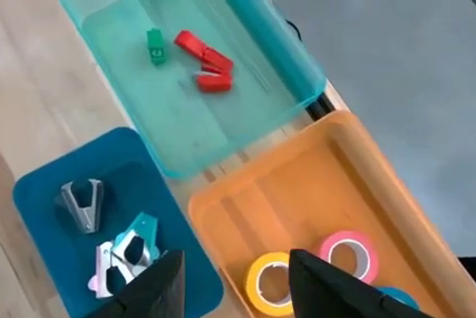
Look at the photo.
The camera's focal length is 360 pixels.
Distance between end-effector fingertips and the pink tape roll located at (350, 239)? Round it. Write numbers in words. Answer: twenty-nine centimetres
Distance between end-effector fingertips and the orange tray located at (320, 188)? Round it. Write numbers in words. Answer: thirty-one centimetres
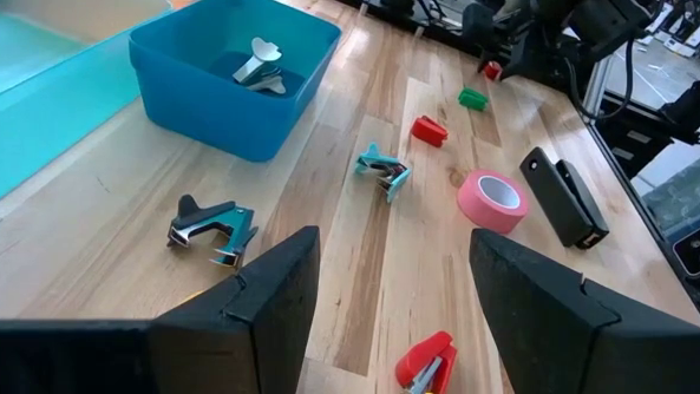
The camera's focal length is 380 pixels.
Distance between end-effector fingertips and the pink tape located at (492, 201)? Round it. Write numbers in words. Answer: twenty-six centimetres
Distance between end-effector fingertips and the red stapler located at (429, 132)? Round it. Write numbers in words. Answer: thirty-three centimetres
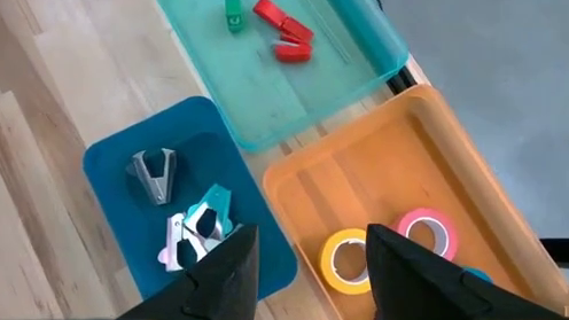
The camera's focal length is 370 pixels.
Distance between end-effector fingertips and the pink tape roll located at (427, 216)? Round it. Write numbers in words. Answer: twenty-nine centimetres
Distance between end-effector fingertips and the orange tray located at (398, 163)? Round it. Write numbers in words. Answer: thirty-one centimetres
